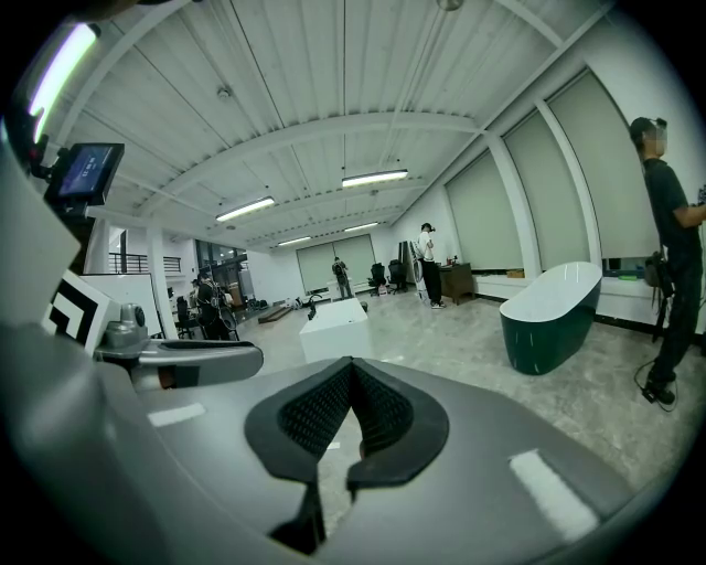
Q1. hey which is further back, the spot at pixel (323, 179) or the spot at pixel (446, 263)
A1. spot at pixel (446, 263)

Q2. Identify whichever of the spot at pixel (296, 132) and the spot at pixel (366, 221) lies farther from the camera.
A2. spot at pixel (366, 221)

Q3. What distance separates the spot at pixel (357, 317) from the camera? In feet, please. Leave out the unit.
A3. 5.8

Q4. I want to know how far the spot at pixel (416, 319) is from the camera. In feet, please. Leave out the unit.
A4. 9.1

Q5. Using depth, how far is the spot at pixel (323, 179) from the spot at pixel (446, 263)? In feet, please. Leave out the unit.
A5. 11.2

Q6. How far away does the spot at pixel (334, 121) sit from the point where this was shot? In feet, please. Leave out the unit.
A6. 4.9

Q7. In three-dimensional space, how far apart are the spot at pixel (416, 319) and the spot at pixel (366, 221)? In feet, please. Leave out the unit.
A7. 10.7

